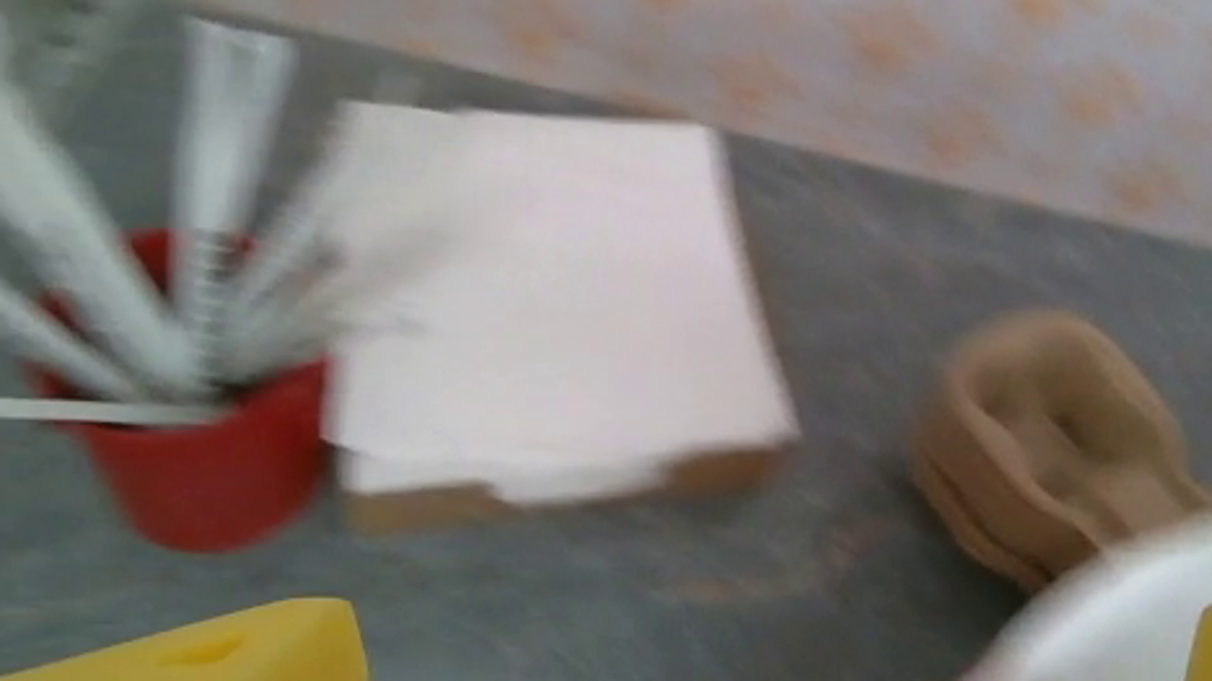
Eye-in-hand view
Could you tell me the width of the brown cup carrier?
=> 121 mm, roughly.
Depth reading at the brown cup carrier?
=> About 521 mm from the camera.
